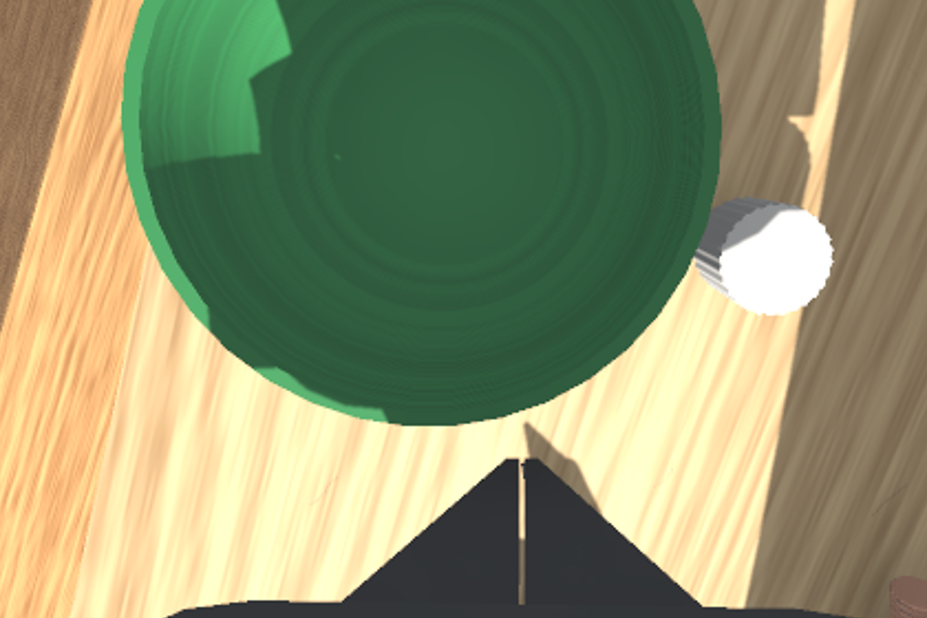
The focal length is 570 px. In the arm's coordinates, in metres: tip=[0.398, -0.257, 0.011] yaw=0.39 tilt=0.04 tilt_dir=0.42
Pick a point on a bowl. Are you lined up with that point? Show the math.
Bowl: at (420, 122)
Where the gripper would land: (519, 438)
Gap right in the image: about -0.022 m
Gap up in the image: about 0.080 m
Image right, in the arm's axes = (cos(yaw), sin(yaw)) = (cos(0.39), sin(0.39)) = (0.925, 0.380)
Image up, in the arm's axes = (-sin(yaw), cos(yaw)) = (-0.380, 0.925)
Move = gap right * image right + gap up * image up = -0.022 * (0.925, 0.380) + 0.080 * (-0.380, 0.925) = (-0.051, 0.066) m
New position = tip + move = (0.398, -0.257) + (-0.051, 0.066) = (0.347, -0.191) m
Distance to move = sqrt((-0.051)^2 + 0.066^2) = 0.083 m
Lined up (within 0.02 m)? 0.083 >= 0.02, so no
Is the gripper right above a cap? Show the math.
Cap: at (764, 254)
Where the gripper would land: (519, 438)
Gap right in the image: about 0.052 m
Gap up in the image: about 0.051 m
Image right, in the arm's axes = (cos(yaw), sin(yaw)) = (cos(0.39), sin(0.39)) = (0.925, 0.380)
Image up, in the arm's axes = (-sin(yaw), cos(yaw)) = (-0.380, 0.925)
Move = gap right * image right + gap up * image up = 0.052 * (0.925, 0.380) + 0.051 * (-0.380, 0.925) = (0.029, 0.067) m
New position = tip + move = (0.398, -0.257) + (0.029, 0.067) = (0.427, -0.190) m
Distance to move = sqrt(0.029^2 + 0.067^2) = 0.073 m
Lined up (within 0.02 m)? 0.073 >= 0.02, so no
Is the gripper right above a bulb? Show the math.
Bulb: at (919, 616)
Where the gripper would land: (519, 438)
Gap right in the image: about 0.099 m
Gap up in the image: about -0.040 m
Image right, in the arm's axes = (cos(yaw), sin(yaw)) = (cos(0.39), sin(0.39)) = (0.925, 0.380)
Image up, in the arm's axes = (-sin(yaw), cos(yaw)) = (-0.380, 0.925)
Move = gap right * image right + gap up * image up = 0.099 * (0.925, 0.380) + (-0.040) * (-0.380, 0.925) = (0.107, 0.001) m
New position = tip + move = (0.398, -0.257) + (0.107, 0.001) = (0.505, -0.256) m
Distance to move = sqrt(0.107^2 + 0.001^2) = 0.107 m
Lined up (within 0.02 m)? 0.107 >= 0.02, so no
